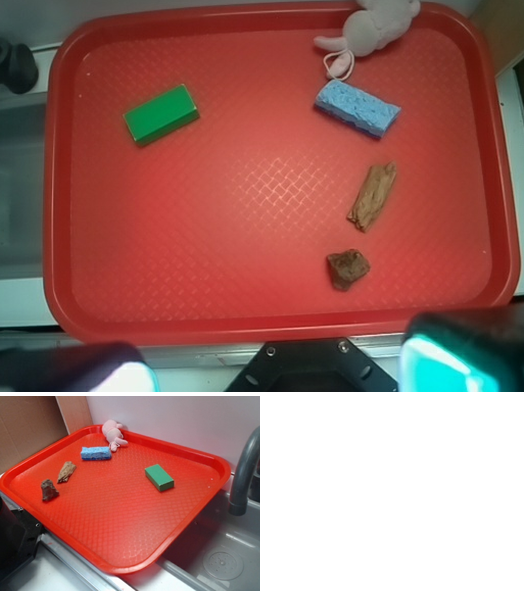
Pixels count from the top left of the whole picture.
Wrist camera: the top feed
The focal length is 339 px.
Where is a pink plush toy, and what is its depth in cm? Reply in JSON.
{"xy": [371, 25], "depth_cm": 28.5}
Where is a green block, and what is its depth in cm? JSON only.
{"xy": [161, 112], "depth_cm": 29.5}
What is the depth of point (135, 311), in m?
0.29
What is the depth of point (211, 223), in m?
0.30
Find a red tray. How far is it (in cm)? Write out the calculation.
Pixel: (277, 311)
Opposite edges: (46, 184), (505, 159)
Apparent size = √((505 - 46)² + (184 - 159)²) = 460 px
Actual size ≈ 41.3 cm
Depth = focal length × actual size / apparent size = 339 × 41.3 / 460 = 30.4 cm
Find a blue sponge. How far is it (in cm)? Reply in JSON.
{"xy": [357, 106], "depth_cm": 28.9}
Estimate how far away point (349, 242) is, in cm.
29.8
